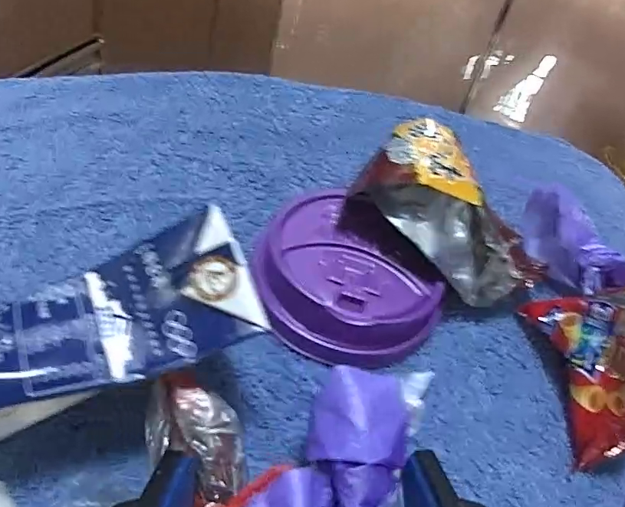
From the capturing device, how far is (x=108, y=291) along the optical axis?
0.411 feet

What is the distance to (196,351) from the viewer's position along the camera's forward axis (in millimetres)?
121

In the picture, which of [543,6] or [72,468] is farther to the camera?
[543,6]

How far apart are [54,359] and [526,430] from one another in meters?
0.171

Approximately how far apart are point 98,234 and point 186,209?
0.136ft

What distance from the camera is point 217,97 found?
288mm

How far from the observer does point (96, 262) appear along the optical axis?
7.02 inches

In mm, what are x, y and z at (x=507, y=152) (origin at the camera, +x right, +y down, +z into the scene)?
(145, -80, 329)

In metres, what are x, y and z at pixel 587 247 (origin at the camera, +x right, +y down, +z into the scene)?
(0.141, -0.008, 0.213)

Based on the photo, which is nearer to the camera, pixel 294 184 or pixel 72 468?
pixel 72 468

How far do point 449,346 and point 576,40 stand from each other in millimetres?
917

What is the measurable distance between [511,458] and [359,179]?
0.125 meters

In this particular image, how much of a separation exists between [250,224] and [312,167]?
0.062 meters

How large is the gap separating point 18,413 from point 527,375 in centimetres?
19.4

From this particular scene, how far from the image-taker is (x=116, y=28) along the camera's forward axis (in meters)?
0.488

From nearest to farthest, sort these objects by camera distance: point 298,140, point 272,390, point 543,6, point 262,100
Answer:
point 272,390 → point 298,140 → point 262,100 → point 543,6

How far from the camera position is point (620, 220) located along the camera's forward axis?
31.5 centimetres

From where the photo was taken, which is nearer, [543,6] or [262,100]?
[262,100]

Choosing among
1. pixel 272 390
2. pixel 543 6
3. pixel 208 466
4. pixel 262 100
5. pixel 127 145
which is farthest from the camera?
pixel 543 6

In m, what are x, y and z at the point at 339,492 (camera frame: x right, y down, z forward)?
(0.007, 0.059, 0.106)

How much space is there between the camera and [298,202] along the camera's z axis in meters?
0.196

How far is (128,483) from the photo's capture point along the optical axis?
12.2 cm

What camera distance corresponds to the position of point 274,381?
15.9 cm
